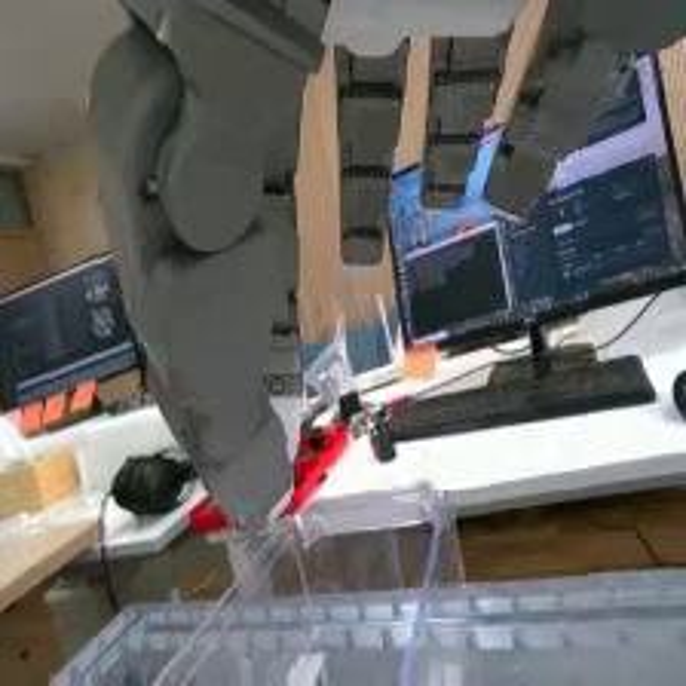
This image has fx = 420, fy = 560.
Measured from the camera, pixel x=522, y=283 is 835 mm away.
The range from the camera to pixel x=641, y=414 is 553 mm.
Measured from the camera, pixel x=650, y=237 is 730 mm away.
